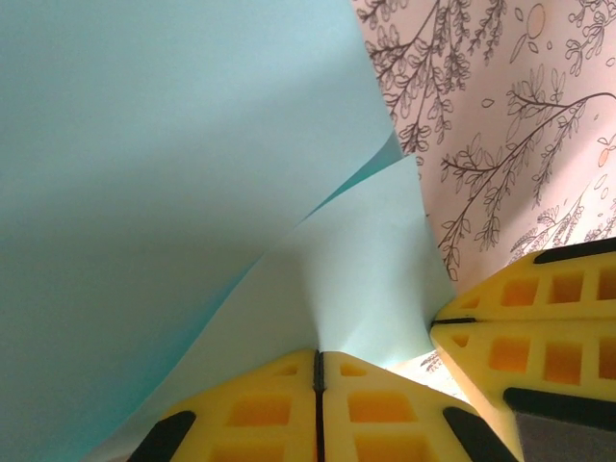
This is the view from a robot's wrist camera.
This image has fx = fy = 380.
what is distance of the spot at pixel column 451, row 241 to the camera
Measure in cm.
11.5 centimeters
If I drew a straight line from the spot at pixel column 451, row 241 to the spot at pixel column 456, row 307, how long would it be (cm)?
2.1 centimeters
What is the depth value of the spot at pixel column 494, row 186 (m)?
0.119 meters
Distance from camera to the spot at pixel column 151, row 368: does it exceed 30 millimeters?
Yes
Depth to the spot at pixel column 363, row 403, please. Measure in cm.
7.0 centimeters
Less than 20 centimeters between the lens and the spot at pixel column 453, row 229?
Yes
